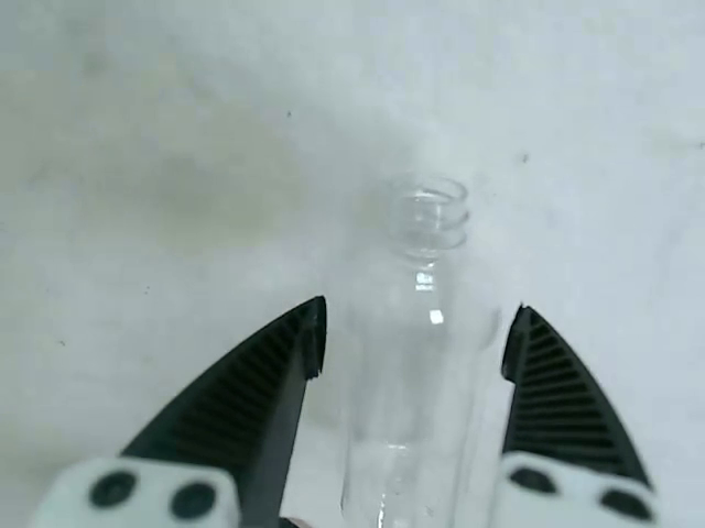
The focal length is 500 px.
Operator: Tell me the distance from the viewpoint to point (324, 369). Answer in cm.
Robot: Somewhere near 17cm.
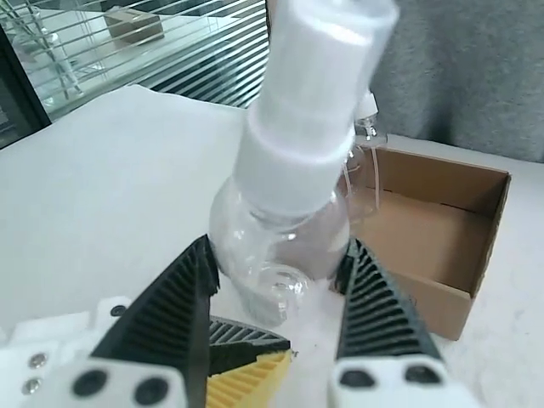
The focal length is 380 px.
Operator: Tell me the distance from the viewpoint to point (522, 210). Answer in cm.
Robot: Somewhere near 40cm.
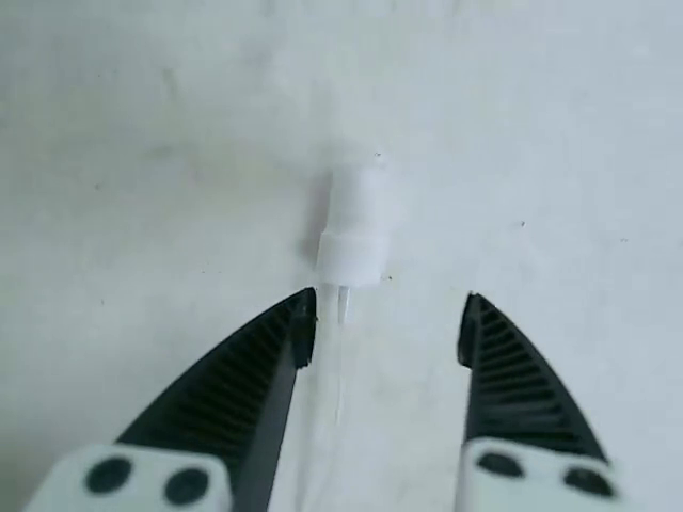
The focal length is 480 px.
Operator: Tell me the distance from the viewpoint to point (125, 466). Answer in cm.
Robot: Somewhere near 7cm.
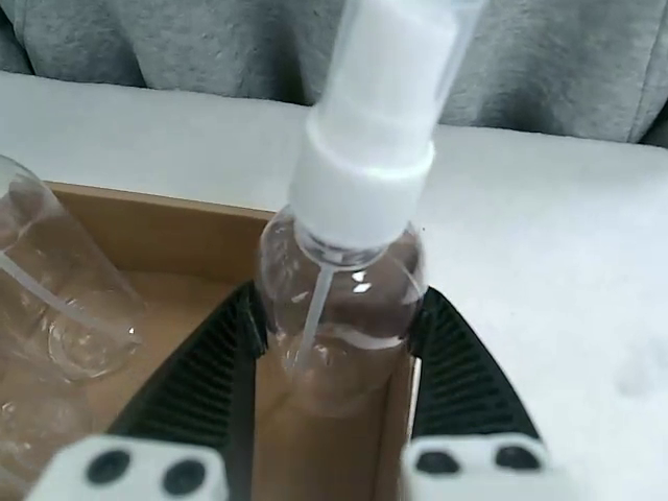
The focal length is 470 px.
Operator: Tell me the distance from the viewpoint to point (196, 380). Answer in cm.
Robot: Somewhere near 10cm.
